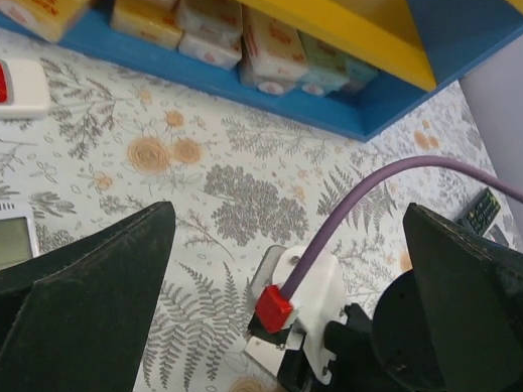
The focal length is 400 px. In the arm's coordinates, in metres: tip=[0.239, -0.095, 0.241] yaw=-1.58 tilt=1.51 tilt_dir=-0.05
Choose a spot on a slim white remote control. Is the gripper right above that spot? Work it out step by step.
Slim white remote control: pixel (13, 86)
Where the gripper would land: (116, 327)
Error right in the image ≈ -0.132 m
Error up in the image ≈ 0.163 m
Image right, in the arm's axes = (cos(yaw), sin(yaw)) = (cos(-1.58), sin(-1.58)) = (-0.009, -1.000)
Image up, in the arm's axes = (-sin(yaw), cos(yaw)) = (1.000, -0.009)
Move = error right × image right + error up × image up = -0.132 × (-0.009, -1.000) + 0.163 × (1.000, -0.009) = (0.164, 0.131) m
Goal = tip + move = (0.239, -0.095) + (0.164, 0.131) = (0.403, 0.036) m
Length of the move = √(0.164² + 0.131²) = 0.210 m
Lined up (within 0.02 m)? 0.210 ≥ 0.02, so no
